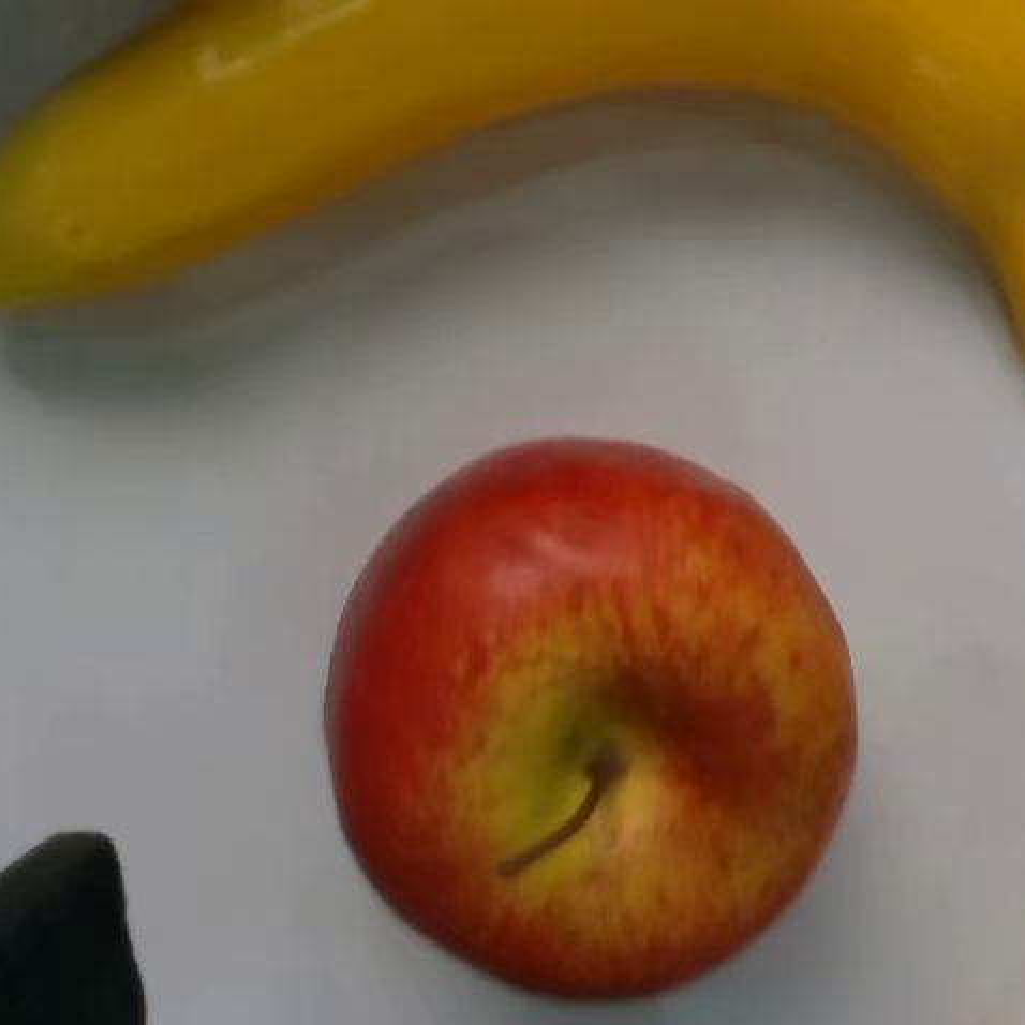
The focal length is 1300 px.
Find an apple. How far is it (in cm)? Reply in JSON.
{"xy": [592, 712], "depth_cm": 17.1}
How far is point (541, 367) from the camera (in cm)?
23.8
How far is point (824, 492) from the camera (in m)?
0.249
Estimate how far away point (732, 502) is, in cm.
18.7
